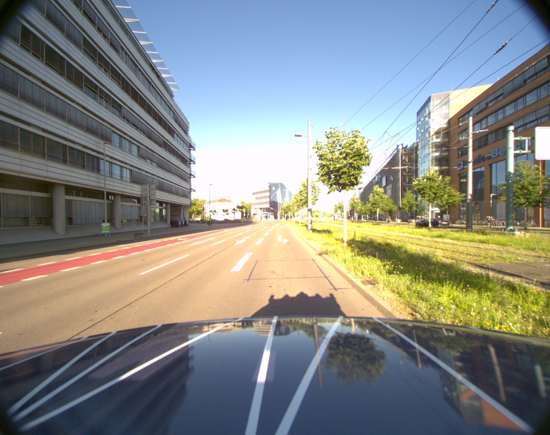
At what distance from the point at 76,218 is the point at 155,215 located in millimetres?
12895

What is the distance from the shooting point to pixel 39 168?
1280 centimetres

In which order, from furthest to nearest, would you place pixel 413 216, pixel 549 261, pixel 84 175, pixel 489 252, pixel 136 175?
pixel 413 216, pixel 136 175, pixel 84 175, pixel 489 252, pixel 549 261

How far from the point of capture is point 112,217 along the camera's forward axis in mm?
20594

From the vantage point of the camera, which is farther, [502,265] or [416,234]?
[416,234]

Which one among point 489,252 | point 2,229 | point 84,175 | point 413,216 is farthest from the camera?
point 413,216

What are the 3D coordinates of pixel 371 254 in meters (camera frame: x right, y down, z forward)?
(4.01, 1.45, 8.16)

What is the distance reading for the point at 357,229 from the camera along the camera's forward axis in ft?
81.0

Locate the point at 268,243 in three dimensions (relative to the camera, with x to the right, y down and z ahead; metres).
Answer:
(-0.48, 1.54, 12.30)

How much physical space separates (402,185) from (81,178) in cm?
7337

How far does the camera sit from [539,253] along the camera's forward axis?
9054 millimetres

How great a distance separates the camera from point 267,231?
2318 cm

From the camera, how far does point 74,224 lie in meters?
16.4

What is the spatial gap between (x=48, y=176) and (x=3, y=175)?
6.36 feet

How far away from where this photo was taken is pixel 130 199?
23861 millimetres

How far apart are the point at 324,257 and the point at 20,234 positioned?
19.1 m

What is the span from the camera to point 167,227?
31279 millimetres

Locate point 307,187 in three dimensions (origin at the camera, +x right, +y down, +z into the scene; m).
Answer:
(3.15, -3.24, 19.50)

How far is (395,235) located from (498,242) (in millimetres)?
5874

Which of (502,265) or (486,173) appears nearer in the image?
(502,265)

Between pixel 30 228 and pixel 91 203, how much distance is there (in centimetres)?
526

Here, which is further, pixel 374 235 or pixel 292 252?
pixel 374 235

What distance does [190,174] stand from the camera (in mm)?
44256
